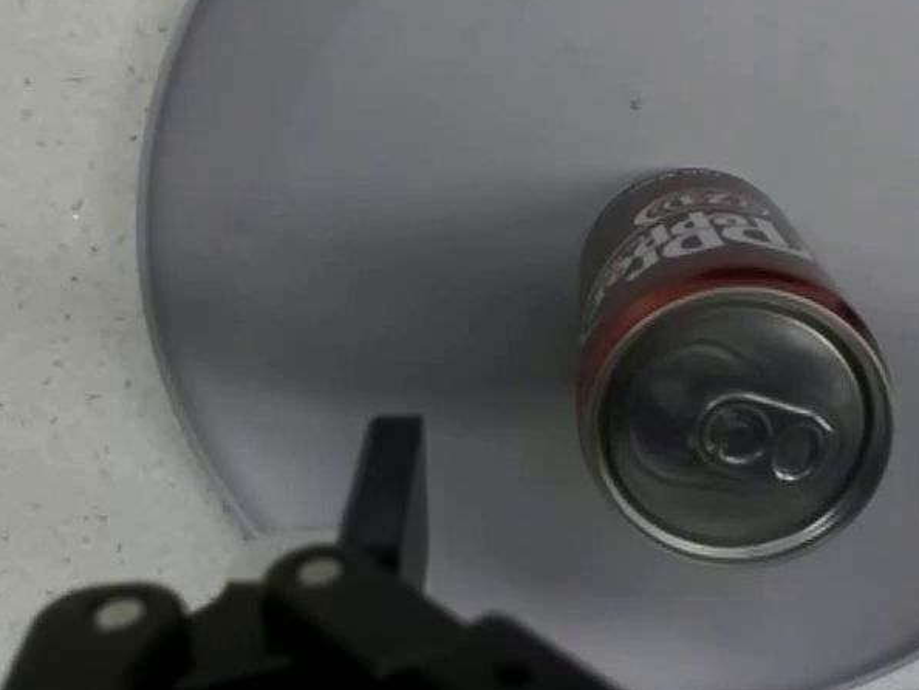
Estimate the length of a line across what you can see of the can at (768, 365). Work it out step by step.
True size ≈ 5.3 cm
Opposite edges: (579, 365), (884, 365)
Size in pixels = 884 − 579 = 305 px
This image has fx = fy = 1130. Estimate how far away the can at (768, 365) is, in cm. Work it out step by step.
Distance from the camera = focal length × true size / size in pixels = 1130 × 5.3 / 305 = 19.6 cm
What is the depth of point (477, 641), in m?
0.094
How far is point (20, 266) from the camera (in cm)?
31.5
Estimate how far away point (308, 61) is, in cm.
28.8
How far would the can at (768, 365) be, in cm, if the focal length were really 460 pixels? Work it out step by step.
Distance from the camera = focal length × true size / size in pixels = 460 × 5.3 / 305 = 8.0 cm
